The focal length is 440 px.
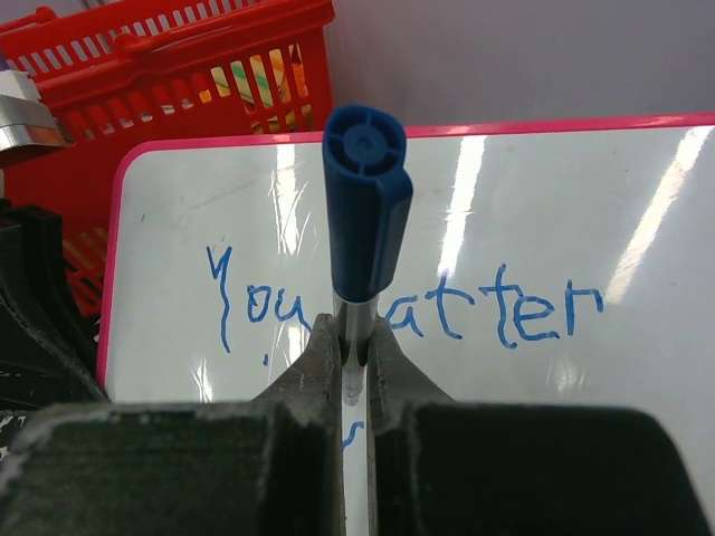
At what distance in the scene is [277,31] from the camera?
0.32 meters

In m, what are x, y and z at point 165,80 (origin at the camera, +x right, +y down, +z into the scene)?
(-0.145, -0.142, 0.321)

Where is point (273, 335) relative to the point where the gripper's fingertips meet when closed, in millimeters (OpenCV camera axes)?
(-45, 14, 82)

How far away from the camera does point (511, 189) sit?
0.688 ft

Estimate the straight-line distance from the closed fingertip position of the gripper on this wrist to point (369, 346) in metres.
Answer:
0.03

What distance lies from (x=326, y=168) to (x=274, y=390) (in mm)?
48

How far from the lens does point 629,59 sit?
461 mm

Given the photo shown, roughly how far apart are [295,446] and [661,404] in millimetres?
196

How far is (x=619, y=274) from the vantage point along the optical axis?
19.3 cm

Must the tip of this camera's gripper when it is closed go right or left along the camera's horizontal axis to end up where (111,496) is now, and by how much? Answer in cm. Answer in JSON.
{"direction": "left", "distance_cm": 1.6}

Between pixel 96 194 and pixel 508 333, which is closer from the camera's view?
pixel 508 333

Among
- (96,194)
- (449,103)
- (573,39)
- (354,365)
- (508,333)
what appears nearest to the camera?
(354,365)

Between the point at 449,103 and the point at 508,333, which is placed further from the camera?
the point at 449,103

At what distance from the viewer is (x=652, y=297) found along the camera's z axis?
0.19m

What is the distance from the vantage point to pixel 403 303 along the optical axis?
217 mm

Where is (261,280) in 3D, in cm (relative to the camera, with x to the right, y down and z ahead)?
(-5.4, 0.4, 23.7)

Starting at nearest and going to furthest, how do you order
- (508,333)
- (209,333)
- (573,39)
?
(508,333) → (209,333) → (573,39)

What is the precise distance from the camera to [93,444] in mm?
33

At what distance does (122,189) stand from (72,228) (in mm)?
171

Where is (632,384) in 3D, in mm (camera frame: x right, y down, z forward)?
(116, 48, 186)

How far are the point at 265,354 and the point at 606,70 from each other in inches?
19.02

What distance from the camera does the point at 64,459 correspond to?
32 millimetres

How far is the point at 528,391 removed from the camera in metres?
0.20

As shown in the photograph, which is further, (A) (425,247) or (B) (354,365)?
(A) (425,247)

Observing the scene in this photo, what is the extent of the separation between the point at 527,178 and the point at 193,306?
188 millimetres

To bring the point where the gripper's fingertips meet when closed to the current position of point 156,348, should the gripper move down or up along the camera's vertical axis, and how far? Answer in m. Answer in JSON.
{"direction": "down", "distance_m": 0.024}

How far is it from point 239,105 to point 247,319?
203 millimetres
